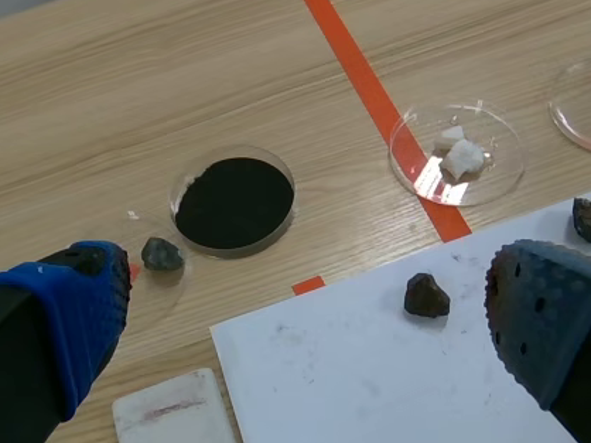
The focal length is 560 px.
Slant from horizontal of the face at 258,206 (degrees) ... 2 degrees
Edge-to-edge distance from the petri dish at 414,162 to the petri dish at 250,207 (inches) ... 3 inches
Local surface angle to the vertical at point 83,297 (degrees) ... 1 degree
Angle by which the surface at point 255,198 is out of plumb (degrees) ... 88 degrees
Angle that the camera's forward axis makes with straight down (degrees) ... 34 degrees
